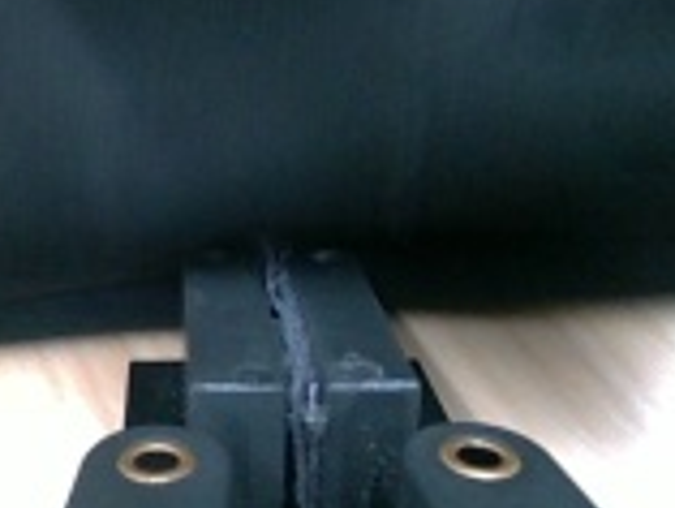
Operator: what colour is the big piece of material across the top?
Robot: it's a very dark, blackish teal.
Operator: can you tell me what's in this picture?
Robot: a dark gripper with its jaws close together is right up against a large dark surface that looks like fabric, with a pale, wood-look surface below.
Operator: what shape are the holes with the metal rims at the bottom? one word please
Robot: round
Operator: So is point x=621, y=10 further from the camera than 7 inches, would you say?
Robot: no
Operator: The spot @ x=242, y=6: less than 9 inches from camera?
Robot: yes
Operator: Estimate the distance between the camera and point x=182, y=178. I need it in inches. No need to be exact. Number only.
Robot: 4
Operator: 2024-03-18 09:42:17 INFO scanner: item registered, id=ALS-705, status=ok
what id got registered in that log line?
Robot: it's ALS-705
Operator: Tell me how far into the scene point x=479, y=127 sits, measured from the camera. I need it in inches. No need to be exact. Number only.
Robot: 4
